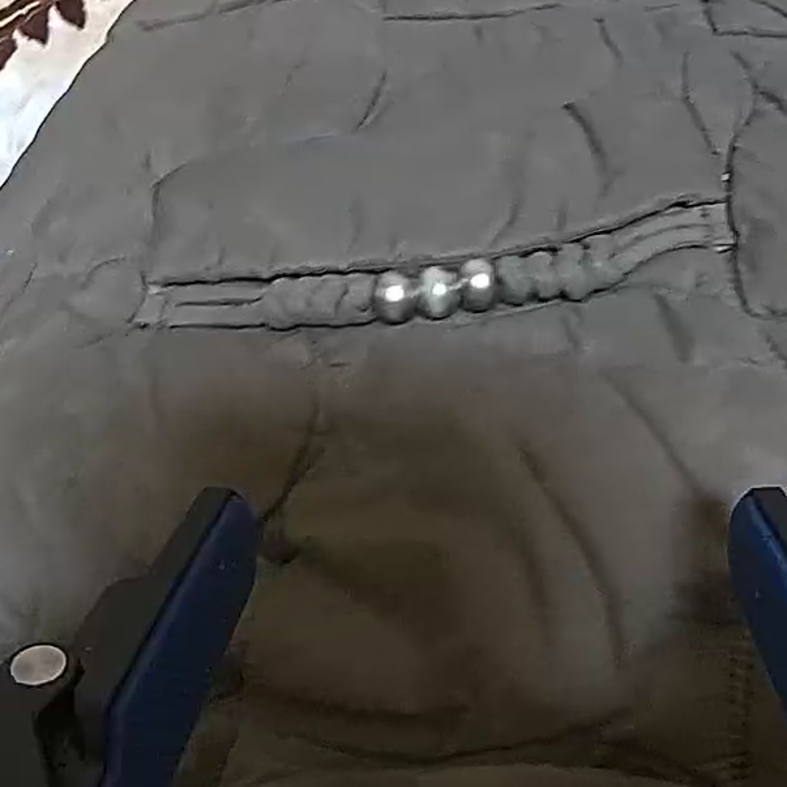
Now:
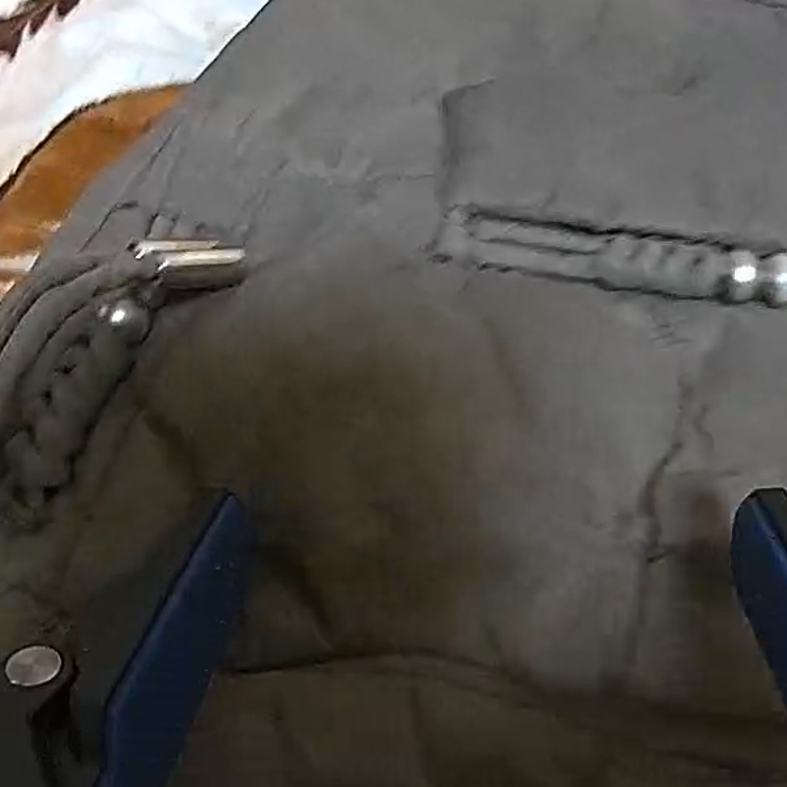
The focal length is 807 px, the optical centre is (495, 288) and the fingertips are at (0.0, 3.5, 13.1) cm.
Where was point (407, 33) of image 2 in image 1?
[135, 129]
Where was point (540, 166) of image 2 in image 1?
[215, 231]
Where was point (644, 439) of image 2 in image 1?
[284, 461]
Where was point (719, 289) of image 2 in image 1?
[375, 312]
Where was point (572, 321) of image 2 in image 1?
[231, 365]
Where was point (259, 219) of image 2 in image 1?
[10, 316]
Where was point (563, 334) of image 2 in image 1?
[220, 378]
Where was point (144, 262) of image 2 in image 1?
out of view
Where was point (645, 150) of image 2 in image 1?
[310, 195]
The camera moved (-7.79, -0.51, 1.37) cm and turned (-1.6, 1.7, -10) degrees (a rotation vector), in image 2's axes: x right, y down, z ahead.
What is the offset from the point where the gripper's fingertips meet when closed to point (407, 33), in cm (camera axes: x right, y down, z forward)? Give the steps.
Match in image 1: (135, 129)
Lens distortion: too large to triangulate
Depth by eye ≈ 19.3 cm
Right of the camera ≈ -2.2 cm
Down from the camera ≈ -6.3 cm
Offset = (right, down, depth) - fingertips = (-2.2, -6.3, 19.3) - (0.0, 3.5, 13.1) = (-2.2, -9.8, 6.2) cm
Between the fingers? no
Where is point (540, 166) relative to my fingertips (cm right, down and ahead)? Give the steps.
Match in image 1: (215, 231)
Lens distortion: small
Without the rotation = (215, 231) rotated by (1.6, -1.7, 10) degrees = (203, 157)
Disparity in x = 203 - 540 = -337 px
Pixels from centre = 203 - 495 = -292 px
Depth = (focal length · move right - pixels from centre · move ahead) / disparity = (807 · (-7.79) - (-292) · 1.37) / (-337) = (-6286.53 - (-400.04)) / (-337) = -5886.49 / (-337) = 17.5 cm
Right of the camera = (x - centre x) · depth / focal length = (540 - 495) · 17.5 / 807 = 1.0 cm
Down from the camera = (y - centre y) · depth / focal length = (166 - 288) · 17.5 / 807 = -2.6 cm
Offset = (right, down, depth) - fingertips = (1.0, -2.6, 17.5) - (0.0, 3.5, 13.1) = (1.0, -6.1, 4.4) cm
Between the fingers? no
